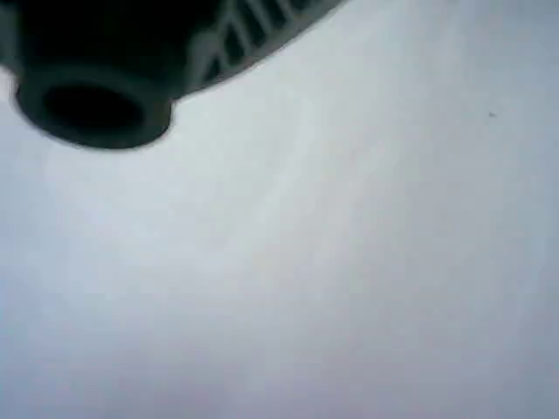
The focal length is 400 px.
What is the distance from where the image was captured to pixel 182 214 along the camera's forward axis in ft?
0.771

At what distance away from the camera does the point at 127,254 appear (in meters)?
0.237

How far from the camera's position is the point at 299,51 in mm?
224

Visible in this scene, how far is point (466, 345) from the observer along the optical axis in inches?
9.93

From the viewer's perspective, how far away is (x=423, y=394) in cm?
25.5

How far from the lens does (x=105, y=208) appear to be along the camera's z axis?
233mm

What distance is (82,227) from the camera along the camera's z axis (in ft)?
0.767

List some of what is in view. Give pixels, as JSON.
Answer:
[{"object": "black sleeve", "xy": [92, 106]}]
